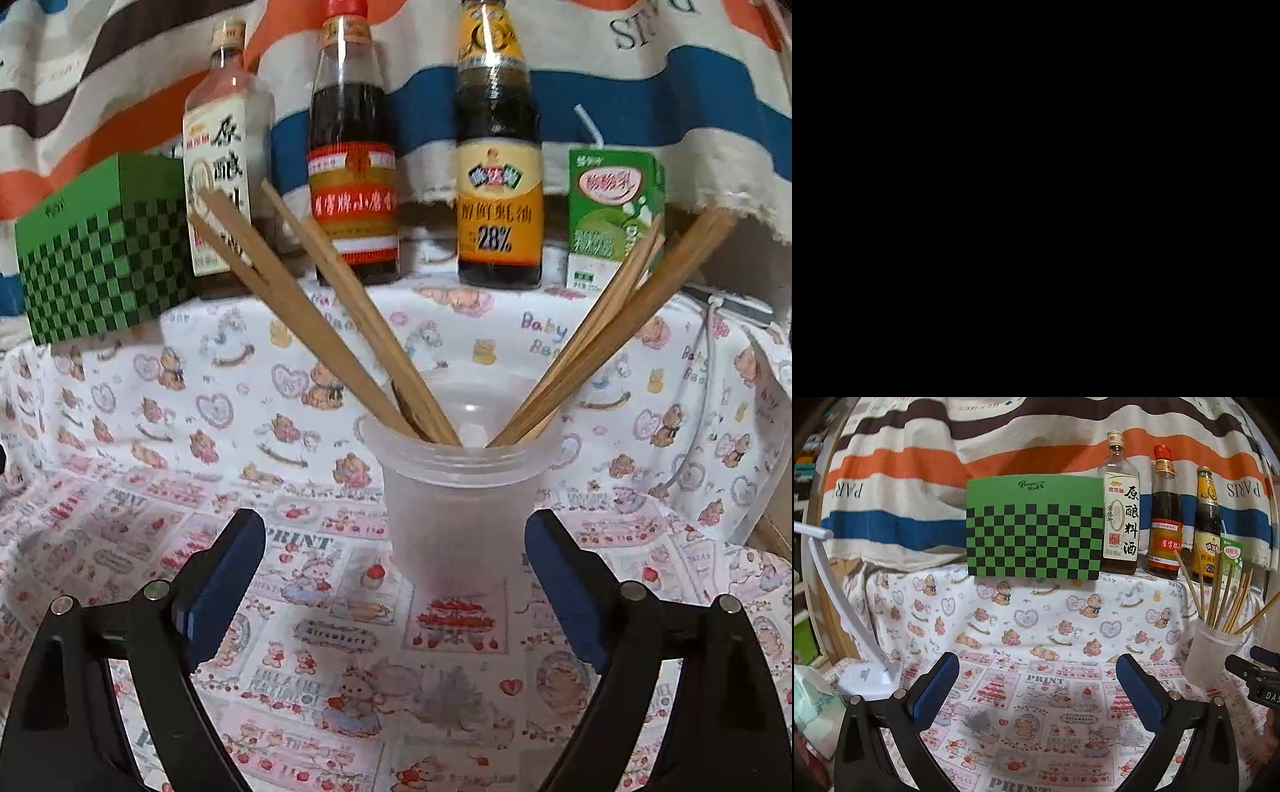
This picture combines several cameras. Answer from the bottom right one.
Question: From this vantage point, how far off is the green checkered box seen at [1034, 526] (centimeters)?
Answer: About 21.3 cm from the camera.

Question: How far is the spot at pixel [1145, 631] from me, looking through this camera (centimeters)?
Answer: 26.9 cm, roughly.

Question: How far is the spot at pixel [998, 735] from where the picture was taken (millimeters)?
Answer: Depth: 159 mm.

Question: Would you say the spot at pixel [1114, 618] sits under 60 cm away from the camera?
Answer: yes

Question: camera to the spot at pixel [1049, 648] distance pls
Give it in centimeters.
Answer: Approximately 29.3 cm.

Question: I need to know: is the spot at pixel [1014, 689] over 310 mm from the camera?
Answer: no

